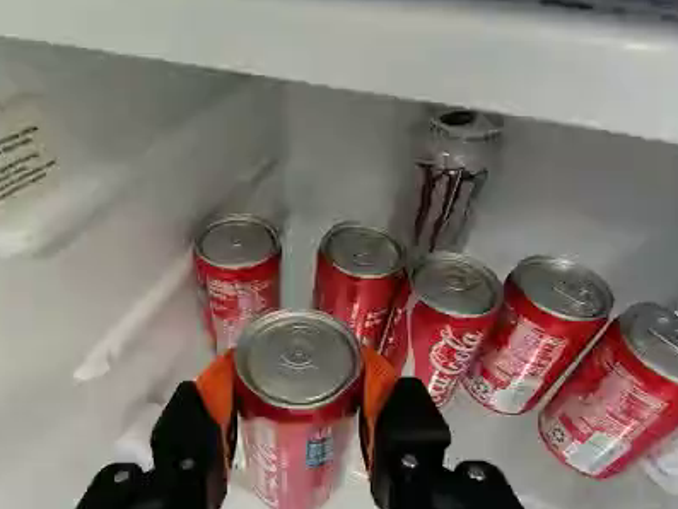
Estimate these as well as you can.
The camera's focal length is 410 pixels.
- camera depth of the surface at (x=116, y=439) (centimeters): 22.7
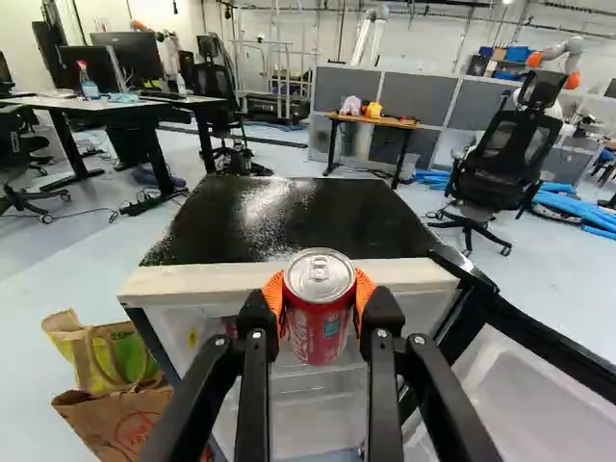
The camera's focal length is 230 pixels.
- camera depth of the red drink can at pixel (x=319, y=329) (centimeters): 18.1
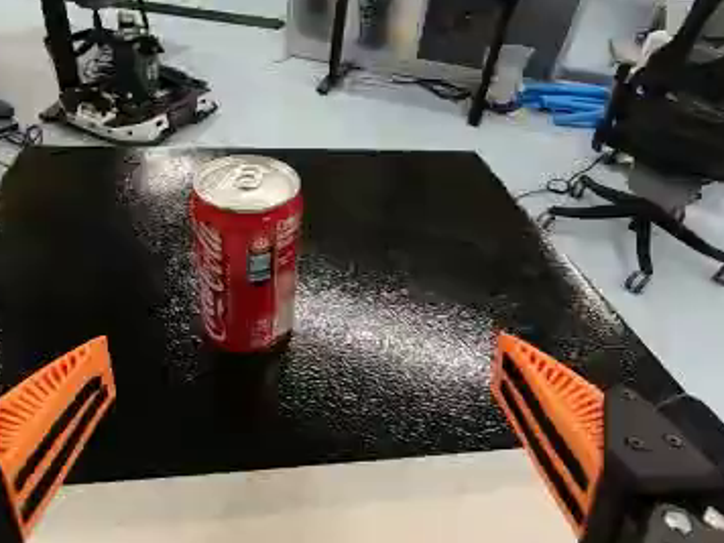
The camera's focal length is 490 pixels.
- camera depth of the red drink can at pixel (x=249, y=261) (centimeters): 24.3
